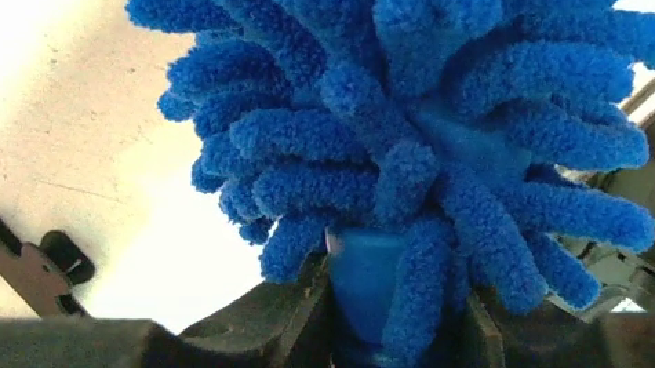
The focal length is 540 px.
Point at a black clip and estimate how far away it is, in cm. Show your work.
Pixel: (43, 273)
Opposite edges: (11, 284), (64, 234)
Size in pixels = √((64 − 11)² + (284 − 234)²) = 73 px
Real size ≈ 4.1 cm
Distance = focal length × real size ÷ size in pixels = 540 × 4.1 ÷ 73 = 30.3 cm
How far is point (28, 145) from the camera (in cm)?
30.9
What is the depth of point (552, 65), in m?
0.087
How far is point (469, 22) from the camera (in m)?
0.081
